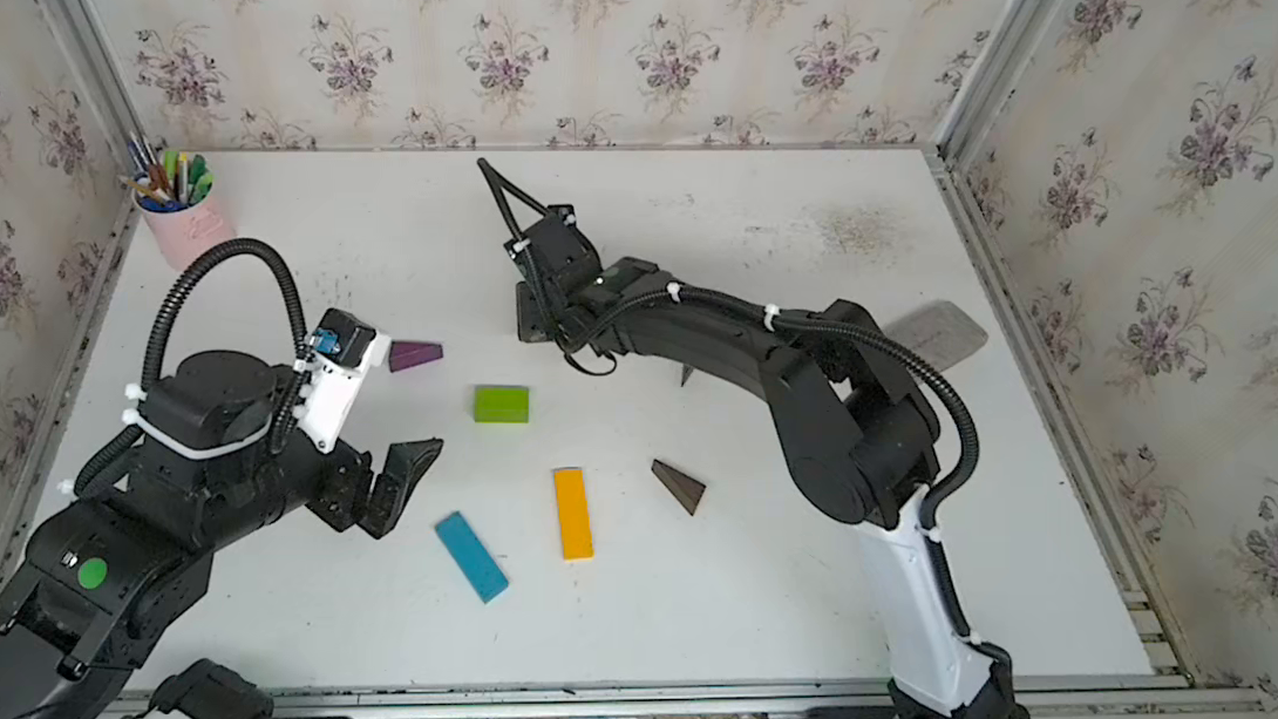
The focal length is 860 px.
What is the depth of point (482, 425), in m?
0.955
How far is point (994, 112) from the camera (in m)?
1.189
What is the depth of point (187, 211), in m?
0.997
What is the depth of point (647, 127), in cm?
124.1
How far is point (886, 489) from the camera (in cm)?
56.5
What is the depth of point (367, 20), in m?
1.111
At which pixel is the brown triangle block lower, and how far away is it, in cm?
(688, 492), 88.2 cm
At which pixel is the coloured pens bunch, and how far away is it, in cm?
(162, 181), 104.1 cm
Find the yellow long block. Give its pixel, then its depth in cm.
(568, 483), 90.7 cm
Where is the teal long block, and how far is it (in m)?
(454, 529), 0.871 m
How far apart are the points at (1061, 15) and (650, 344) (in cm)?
75.1
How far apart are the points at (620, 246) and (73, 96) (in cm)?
72.9
